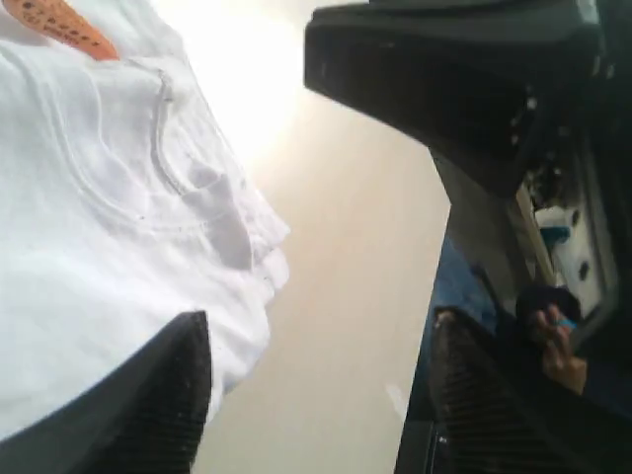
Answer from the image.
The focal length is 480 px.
The distance from the camera to the surface at (140, 312) exceeds that to the surface at (139, 412) by 6 inches.
The distance from the camera to the surface at (126, 427) is 3 inches.
From the lens, the surface at (461, 89) is about 4 inches away.
For the surface at (365, 355) versus the surface at (237, 220), closer to the camera is the surface at (237, 220).
The camera depth at the surface at (20, 424) is 7 inches.
Between the surface at (126, 427) and the surface at (140, 312), the distance is 6 inches.
